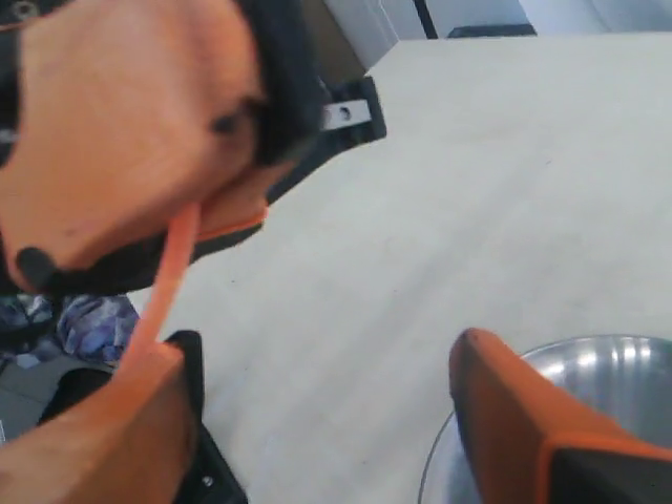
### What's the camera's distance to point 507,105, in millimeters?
about 710 mm

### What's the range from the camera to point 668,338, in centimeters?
about 39.7 cm

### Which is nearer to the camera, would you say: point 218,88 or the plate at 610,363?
point 218,88

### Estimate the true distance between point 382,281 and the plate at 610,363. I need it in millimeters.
about 259 mm

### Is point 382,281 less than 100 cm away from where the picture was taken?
yes

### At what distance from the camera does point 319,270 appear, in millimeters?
about 676 mm

